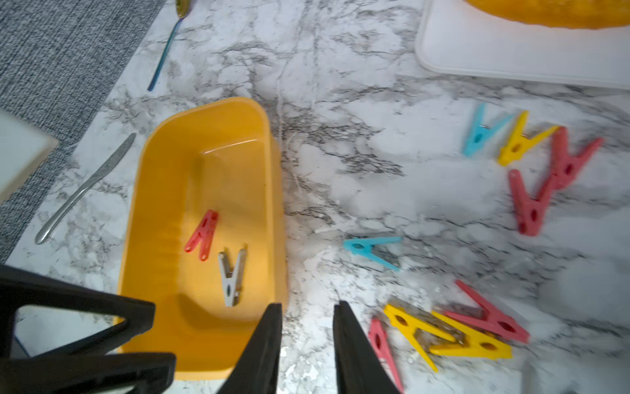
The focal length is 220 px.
A person stands in front of the camera, facing it. Which of their hands, left or right, is farther from the silver knife at <110, 163>? Left
Would it be a mistake to say the red clothespin at <497, 323> is farther from the camera than the silver knife at <110, 163>? Yes
If the silver knife at <110, 163> and the red clothespin at <497, 323> swapped places, would the silver knife at <110, 163> end up farther right in the picture? Yes
Sorting objects by depth in ascending order, with depth measured from the camera, which comes first, the silver knife at <110, 163> or the red clothespin at <497, 323>? The red clothespin
Excluding the object nearer the left edge of the view, which one remains, the grey clothespin at <230, 276> or the red clothespin at <497, 323>? The red clothespin
